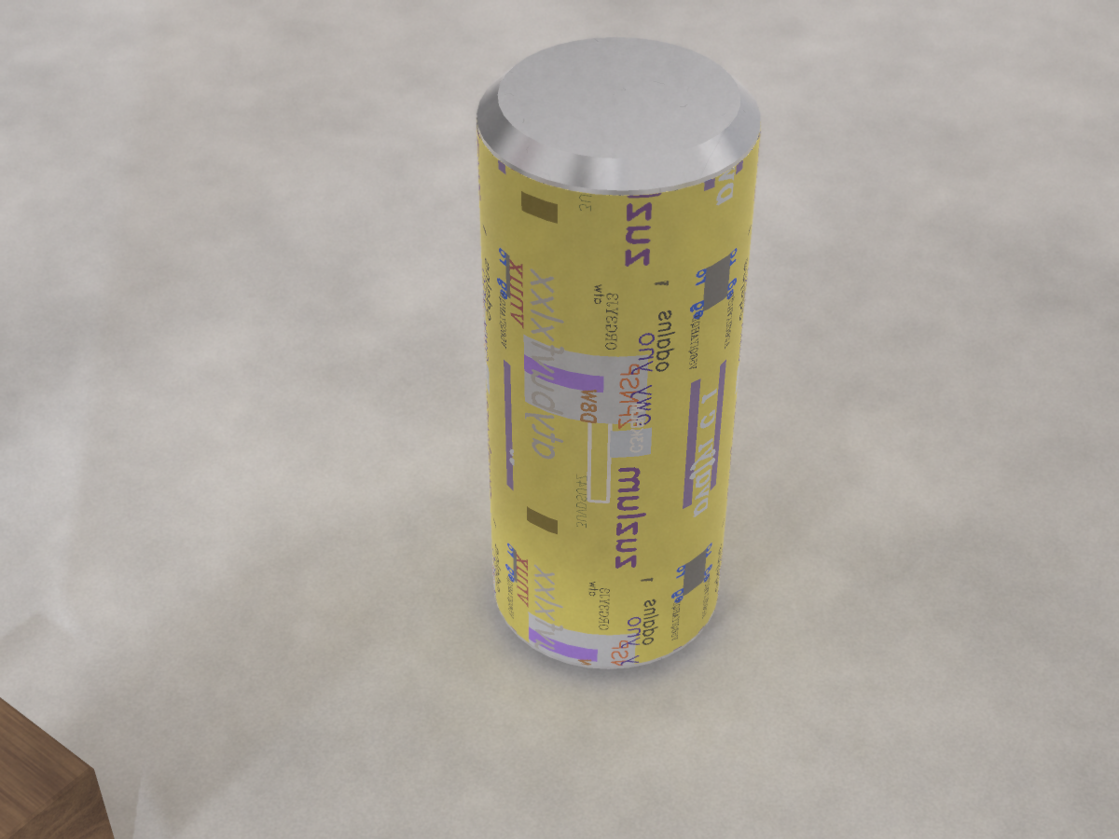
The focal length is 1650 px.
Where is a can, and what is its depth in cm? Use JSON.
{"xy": [613, 339], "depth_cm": 30.9}
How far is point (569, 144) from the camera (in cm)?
29.2
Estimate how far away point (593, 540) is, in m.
0.344
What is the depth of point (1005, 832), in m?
0.342
